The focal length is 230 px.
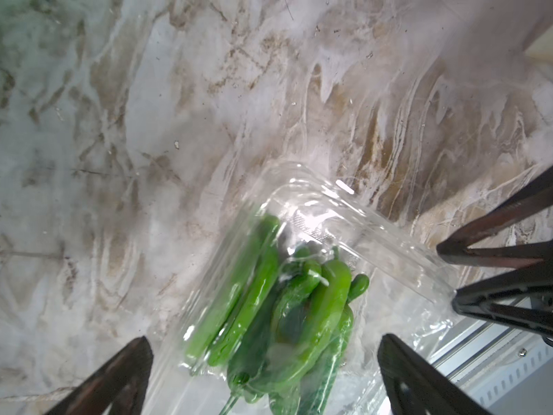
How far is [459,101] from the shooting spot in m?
0.183

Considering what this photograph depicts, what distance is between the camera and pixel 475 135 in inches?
7.62

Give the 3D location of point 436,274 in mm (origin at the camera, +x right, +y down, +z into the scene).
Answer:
(143, 57, 215)

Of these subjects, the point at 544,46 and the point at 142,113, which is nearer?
the point at 142,113

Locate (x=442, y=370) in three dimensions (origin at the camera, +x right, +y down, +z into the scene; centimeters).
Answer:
(17.2, 15.9, 24.6)

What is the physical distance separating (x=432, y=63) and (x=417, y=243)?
0.416ft

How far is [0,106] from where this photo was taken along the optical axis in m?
0.111

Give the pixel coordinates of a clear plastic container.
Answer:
[350,216]

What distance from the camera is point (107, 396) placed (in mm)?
66

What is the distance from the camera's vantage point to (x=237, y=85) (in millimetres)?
139

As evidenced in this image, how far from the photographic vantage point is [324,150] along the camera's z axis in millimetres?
162

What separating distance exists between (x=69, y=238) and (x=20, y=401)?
0.369ft

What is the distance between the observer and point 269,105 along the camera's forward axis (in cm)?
14.6

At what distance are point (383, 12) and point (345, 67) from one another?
0.038 metres

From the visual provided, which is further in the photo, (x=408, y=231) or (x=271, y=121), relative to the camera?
(x=408, y=231)

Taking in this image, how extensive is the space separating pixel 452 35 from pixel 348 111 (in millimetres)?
89

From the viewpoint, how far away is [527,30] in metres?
0.186

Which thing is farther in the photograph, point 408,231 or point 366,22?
point 408,231
